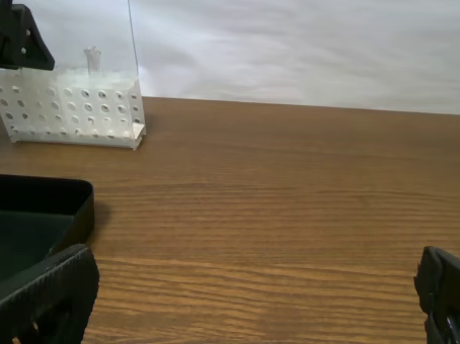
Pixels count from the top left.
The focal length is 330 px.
**Is the black tray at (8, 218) on the left or right of the gripper as seen in the photo?**
Left

**How far away does the black tray sit from the point where this was shot in m?**
Roughly 0.338 m

